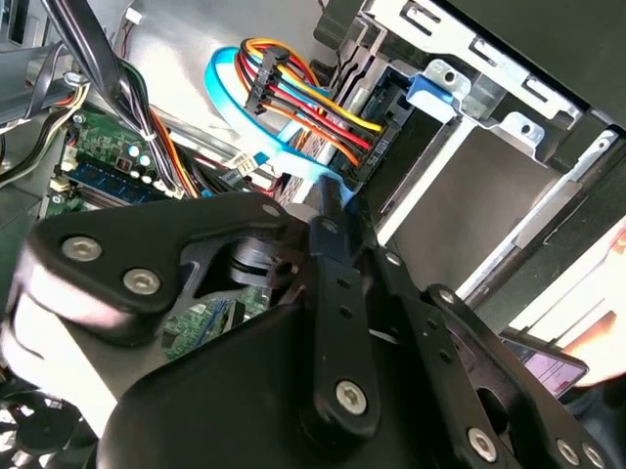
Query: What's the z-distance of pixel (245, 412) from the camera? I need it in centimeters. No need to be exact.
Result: Approx. 6 cm.
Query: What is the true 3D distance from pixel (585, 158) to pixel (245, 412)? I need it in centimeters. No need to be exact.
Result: Approx. 14 cm.
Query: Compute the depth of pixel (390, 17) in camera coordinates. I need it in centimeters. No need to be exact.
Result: Approx. 11 cm.
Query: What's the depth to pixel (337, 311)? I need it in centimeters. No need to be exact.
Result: Approx. 8 cm.
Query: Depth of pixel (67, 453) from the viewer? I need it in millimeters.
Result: Approx. 298 mm.
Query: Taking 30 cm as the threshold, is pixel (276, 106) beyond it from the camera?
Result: No.
